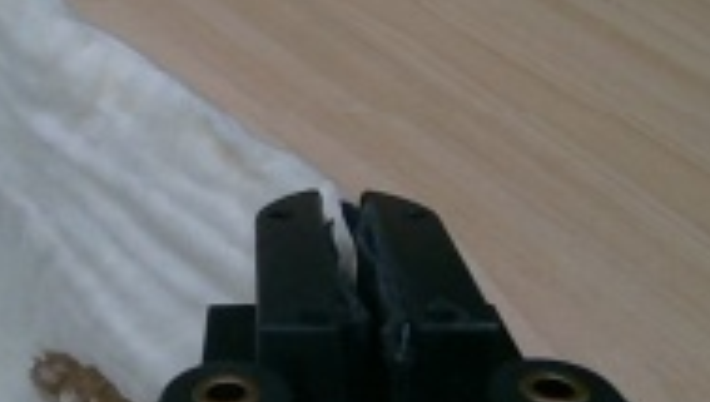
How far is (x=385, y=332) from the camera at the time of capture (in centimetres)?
8.1

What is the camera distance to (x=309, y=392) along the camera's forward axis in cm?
7.5

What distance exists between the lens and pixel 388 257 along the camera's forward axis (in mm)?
88

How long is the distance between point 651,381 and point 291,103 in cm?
11.7

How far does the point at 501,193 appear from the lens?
22.3 centimetres

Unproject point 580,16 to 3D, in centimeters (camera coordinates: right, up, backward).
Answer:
(7.1, 5.9, -26.8)

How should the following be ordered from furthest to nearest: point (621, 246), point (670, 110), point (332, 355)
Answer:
point (670, 110)
point (621, 246)
point (332, 355)

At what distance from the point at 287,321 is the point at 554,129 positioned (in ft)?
0.577

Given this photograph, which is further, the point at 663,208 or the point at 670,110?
the point at 670,110

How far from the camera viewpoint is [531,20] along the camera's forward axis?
0.866 feet

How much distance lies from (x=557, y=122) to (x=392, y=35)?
56 mm

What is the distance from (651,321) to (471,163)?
0.060 meters

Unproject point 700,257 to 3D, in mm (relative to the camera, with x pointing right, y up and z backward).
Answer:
(87, -14, -217)

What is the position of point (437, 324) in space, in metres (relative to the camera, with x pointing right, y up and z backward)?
(0.007, -0.011, -0.075)

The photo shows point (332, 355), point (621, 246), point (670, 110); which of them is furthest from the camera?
point (670, 110)

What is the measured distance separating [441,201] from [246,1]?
93 mm

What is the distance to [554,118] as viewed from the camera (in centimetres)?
24.0

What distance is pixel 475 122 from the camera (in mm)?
237

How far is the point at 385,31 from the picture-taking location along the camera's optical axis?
254 mm

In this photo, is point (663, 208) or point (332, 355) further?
point (663, 208)

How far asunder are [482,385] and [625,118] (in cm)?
18.5

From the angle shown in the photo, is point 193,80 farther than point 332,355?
Yes

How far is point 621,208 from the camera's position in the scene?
0.224 m
